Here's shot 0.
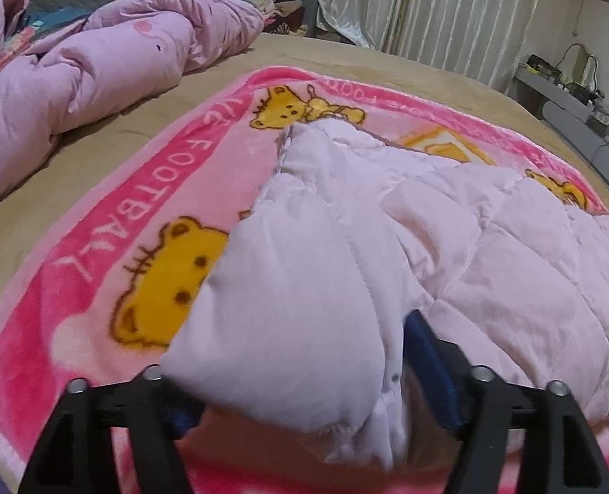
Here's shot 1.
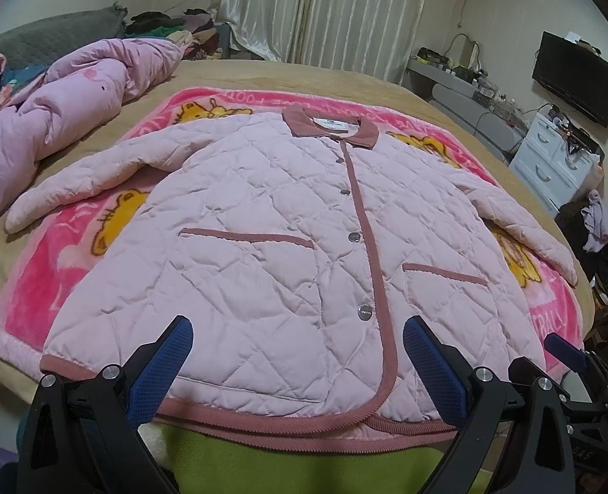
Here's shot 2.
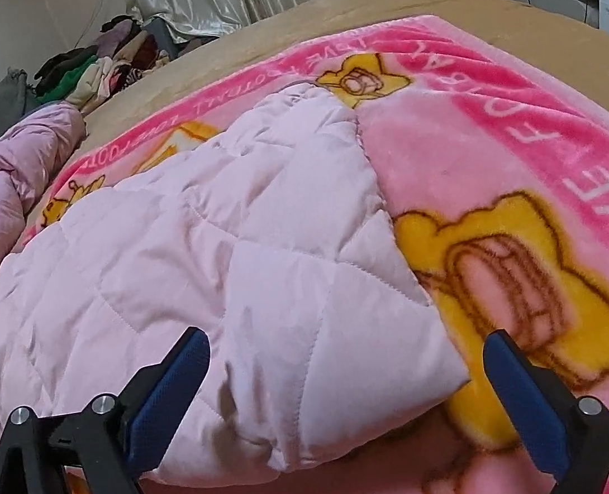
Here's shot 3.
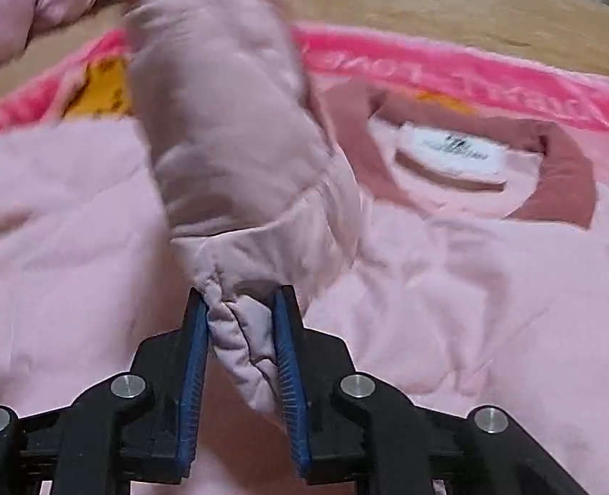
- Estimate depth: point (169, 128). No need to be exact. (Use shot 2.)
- The depth is 63 centimetres.
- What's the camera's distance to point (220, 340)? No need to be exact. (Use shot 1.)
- I'd say 17 centimetres.
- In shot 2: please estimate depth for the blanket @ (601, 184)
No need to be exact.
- Close to 19 centimetres.
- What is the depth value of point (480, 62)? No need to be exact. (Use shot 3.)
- Depth: 51 centimetres.
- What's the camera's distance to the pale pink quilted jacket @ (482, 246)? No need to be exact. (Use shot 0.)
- The depth is 14 centimetres.
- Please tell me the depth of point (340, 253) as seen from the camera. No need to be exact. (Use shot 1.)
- It's 27 centimetres away.
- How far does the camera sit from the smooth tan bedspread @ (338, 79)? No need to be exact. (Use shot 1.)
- Approximately 120 centimetres.
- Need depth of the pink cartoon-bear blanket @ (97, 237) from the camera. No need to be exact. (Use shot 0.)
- I'd estimate 25 centimetres.
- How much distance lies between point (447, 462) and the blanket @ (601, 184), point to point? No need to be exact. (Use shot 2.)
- roughly 23 centimetres
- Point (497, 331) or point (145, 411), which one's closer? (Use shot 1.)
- Going with point (145, 411).
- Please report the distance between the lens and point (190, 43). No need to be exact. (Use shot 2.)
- The depth is 216 centimetres.
